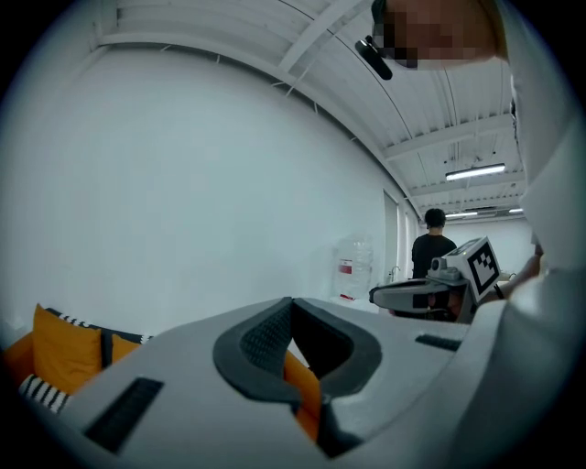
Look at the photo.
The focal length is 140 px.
- What's the additional depth of the spot at pixel [345, 135] compared with the spot at pixel [313, 179] (feet)? Use a full sentence.
- The depth gap between the spot at pixel [313, 179] and the farther spot at pixel [345, 135] is 1.6 ft.
- What depth does the camera see the spot at pixel [299, 135] at (feet)? Use a full sentence.
- The distance between the lens and the spot at pixel [299, 135] is 3.8 ft.
- How far is the spot at pixel [275, 284] from me, looking through this camera (feet)? Use a full sentence.
- From the look of it, the spot at pixel [275, 284] is 2.9 ft from the camera.
- How long would a straight line from the spot at pixel [353, 146] to the spot at pixel [313, 179] be (feet)? Use a full sentence.
- The spot at pixel [353, 146] and the spot at pixel [313, 179] sit about 4.1 ft from each other.
- What distance is the spot at pixel [417, 199] from the camera at (feet)? Use a full sentence.
- The distance between the lens and the spot at pixel [417, 199] is 11.8 ft.
- How far back from the lens is the spot at pixel [353, 146] (feet)? Use a full sentence.
- Measured from the camera, the spot at pixel [353, 146] is 5.9 ft away.
- What's the 3D distance the spot at pixel [345, 135] to the spot at pixel [275, 284] (feet)? Use a full sentence.
- The spot at pixel [345, 135] and the spot at pixel [275, 284] are 6.9 ft apart.
